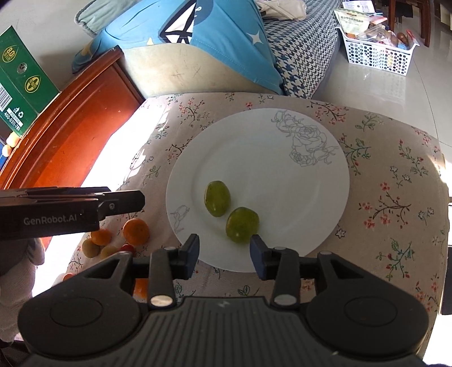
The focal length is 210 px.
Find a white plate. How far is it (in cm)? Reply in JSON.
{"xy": [281, 166], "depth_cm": 22.6}
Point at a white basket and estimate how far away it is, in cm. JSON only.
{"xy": [380, 56], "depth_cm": 65.1}
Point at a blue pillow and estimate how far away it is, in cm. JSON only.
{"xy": [226, 28], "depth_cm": 22.6}
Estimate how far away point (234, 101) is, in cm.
31.0
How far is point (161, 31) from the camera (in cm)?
26.7
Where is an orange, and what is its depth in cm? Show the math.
Position in the image: (135, 229)
Opposite edges: (131, 218), (140, 245)
Size in the image = sqrt((140 - 131)**2 + (245 - 218)**2) = 28 px
Actual size ~ 3.3 cm
Depth = focal length * actual size / size in the image = 210 * 3.3 / 28 = 24.8 cm
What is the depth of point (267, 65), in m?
0.274
